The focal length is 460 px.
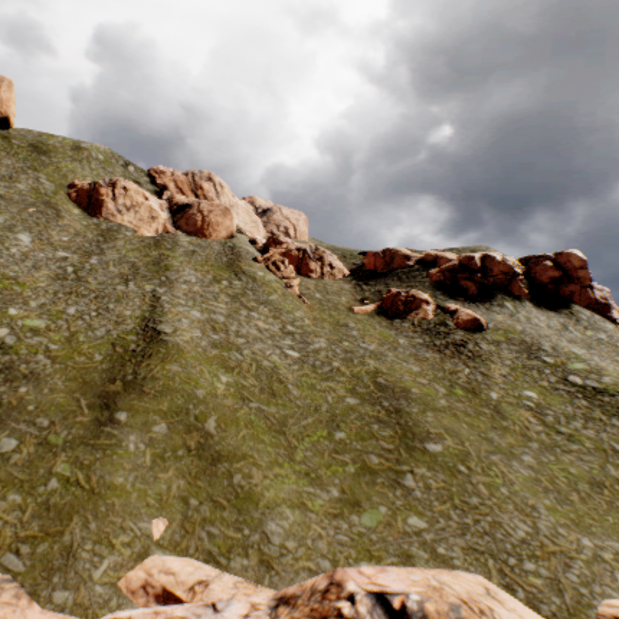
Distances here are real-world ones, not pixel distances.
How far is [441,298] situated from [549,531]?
111ft

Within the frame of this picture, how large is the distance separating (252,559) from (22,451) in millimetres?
14202

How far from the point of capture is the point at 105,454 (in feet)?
86.8

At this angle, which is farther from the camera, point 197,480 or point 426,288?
point 426,288

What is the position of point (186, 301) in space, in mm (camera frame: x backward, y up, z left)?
(-45589, 880, 12587)

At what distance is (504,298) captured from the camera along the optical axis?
2313 inches

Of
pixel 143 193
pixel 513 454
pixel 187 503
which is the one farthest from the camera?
pixel 143 193

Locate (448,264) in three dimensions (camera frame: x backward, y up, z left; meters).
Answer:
(-62.62, 6.24, -17.72)

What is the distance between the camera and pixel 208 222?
211 feet

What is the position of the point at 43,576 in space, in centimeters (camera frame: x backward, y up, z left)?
(-1971, -1128, 1138)

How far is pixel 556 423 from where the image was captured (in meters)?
40.2

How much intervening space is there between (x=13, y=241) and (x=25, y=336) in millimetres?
17687

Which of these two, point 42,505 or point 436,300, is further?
point 436,300

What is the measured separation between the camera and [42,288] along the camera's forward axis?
4164 centimetres

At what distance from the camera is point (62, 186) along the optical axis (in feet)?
212

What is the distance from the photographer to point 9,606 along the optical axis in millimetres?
17734

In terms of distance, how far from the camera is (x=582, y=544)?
28.3 meters

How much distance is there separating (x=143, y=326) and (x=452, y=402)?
26803 millimetres

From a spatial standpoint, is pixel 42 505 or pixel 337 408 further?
pixel 337 408

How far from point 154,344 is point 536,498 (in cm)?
2795

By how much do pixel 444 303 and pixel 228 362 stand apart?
30.5 m

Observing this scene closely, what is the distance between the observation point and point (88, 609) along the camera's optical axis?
19.2 metres

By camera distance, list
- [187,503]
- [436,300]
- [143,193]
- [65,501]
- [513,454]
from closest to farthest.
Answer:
[65,501] → [187,503] → [513,454] → [436,300] → [143,193]
